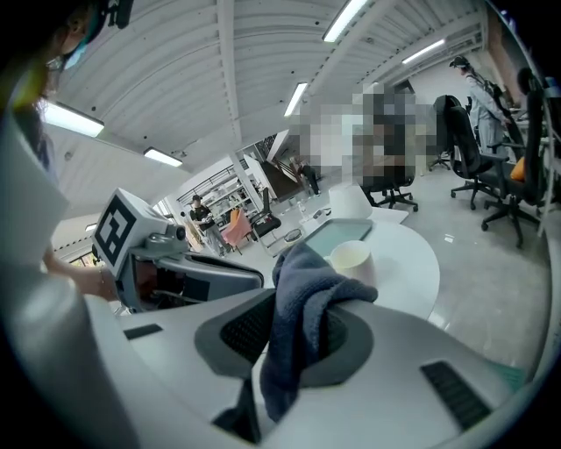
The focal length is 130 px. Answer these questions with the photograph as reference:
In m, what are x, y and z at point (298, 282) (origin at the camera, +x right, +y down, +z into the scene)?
(0.009, 0.041, 0.086)

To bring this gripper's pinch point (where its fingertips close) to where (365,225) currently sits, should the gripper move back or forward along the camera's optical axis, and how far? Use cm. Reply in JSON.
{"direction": "forward", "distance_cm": 34.0}

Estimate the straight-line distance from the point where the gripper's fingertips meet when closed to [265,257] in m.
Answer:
2.127

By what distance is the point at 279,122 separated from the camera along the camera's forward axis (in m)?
3.481

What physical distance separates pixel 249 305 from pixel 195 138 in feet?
11.542

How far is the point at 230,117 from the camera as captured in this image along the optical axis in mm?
2341

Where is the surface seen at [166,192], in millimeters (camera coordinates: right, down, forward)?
(-3810, -980, 3361)

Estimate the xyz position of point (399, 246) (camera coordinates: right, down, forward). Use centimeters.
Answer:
(29.9, 6.3, 28.2)

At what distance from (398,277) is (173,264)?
0.366 meters

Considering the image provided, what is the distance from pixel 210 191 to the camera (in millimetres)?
3644

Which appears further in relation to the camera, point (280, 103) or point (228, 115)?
point (280, 103)

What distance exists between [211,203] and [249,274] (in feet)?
13.269

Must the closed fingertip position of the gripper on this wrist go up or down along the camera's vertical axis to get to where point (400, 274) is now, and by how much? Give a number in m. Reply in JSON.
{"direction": "down", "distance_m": 0.057}

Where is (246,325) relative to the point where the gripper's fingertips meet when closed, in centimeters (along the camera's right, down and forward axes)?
(-1.5, 0.6, -4.4)

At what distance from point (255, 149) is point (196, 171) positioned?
279.9 centimetres

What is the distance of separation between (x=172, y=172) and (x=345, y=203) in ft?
13.442

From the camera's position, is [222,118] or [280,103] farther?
[280,103]

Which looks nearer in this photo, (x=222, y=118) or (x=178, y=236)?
(x=178, y=236)

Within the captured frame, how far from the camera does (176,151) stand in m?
2.266

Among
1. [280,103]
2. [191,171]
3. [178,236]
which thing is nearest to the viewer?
[178,236]

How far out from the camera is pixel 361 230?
439 millimetres

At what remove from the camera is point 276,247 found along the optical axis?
7.364 ft

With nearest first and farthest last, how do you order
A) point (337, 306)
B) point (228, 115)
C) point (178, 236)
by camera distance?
point (337, 306), point (178, 236), point (228, 115)

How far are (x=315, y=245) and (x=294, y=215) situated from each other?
2.889 meters

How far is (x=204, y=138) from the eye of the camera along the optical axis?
249.2 centimetres

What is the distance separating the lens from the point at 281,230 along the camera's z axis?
9.433 feet

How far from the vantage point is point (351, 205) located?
0.552 m
